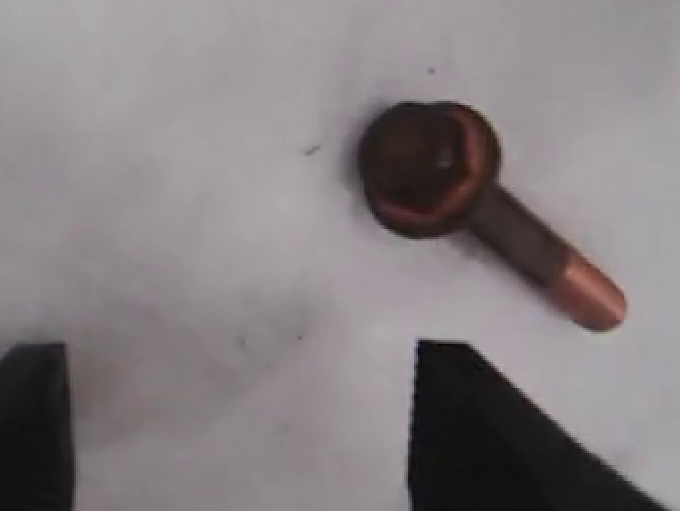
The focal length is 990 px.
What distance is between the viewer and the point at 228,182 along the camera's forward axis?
0.472 feet

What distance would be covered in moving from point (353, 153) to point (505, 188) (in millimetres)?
37

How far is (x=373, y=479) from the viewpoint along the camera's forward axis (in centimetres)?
18.7

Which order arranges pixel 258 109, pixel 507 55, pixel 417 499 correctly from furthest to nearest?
pixel 507 55 → pixel 258 109 → pixel 417 499

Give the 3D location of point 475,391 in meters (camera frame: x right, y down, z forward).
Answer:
(0.014, 0.014, 0.105)

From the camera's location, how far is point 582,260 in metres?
0.19

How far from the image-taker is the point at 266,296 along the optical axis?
0.16 m

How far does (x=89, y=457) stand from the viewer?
0.479 ft

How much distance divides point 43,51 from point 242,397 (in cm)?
6.6

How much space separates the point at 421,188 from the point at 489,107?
0.04m

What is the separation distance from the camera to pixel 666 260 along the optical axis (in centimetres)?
22.0

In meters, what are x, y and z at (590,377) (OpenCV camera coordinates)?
(0.051, 0.025, 0.217)

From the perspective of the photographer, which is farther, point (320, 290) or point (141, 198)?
point (320, 290)

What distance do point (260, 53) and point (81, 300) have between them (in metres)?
0.04

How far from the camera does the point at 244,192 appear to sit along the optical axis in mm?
146

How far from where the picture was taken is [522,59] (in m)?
0.17

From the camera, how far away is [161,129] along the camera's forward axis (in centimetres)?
13.4

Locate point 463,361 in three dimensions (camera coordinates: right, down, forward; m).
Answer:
(0.013, 0.011, 0.113)

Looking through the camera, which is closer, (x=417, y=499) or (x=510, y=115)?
(x=417, y=499)

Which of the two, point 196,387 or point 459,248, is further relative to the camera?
point 459,248

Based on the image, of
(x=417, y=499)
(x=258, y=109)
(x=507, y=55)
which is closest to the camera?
(x=417, y=499)

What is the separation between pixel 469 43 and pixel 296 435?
0.234 ft
